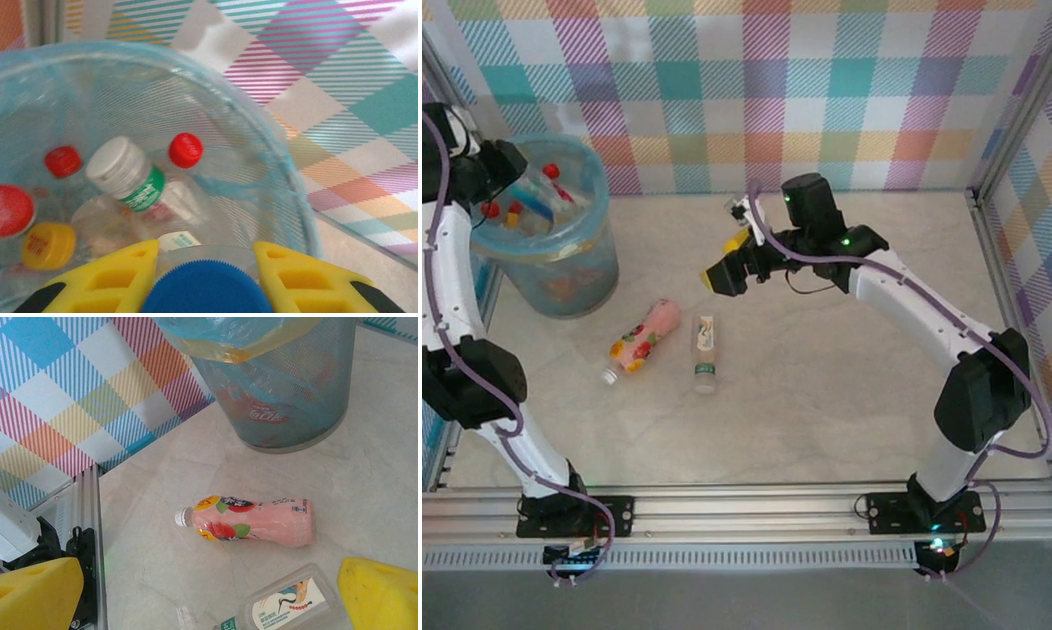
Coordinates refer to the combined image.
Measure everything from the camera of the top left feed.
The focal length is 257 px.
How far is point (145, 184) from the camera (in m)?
0.206
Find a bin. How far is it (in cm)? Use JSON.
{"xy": [288, 176], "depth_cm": 21.9}
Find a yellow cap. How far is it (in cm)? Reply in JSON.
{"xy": [49, 246], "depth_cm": 16.4}
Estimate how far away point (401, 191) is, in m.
0.512
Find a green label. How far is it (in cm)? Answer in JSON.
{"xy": [146, 191], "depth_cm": 20.7}
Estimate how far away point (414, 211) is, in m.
0.559
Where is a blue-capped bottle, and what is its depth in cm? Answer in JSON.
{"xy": [206, 290], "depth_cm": 6.2}
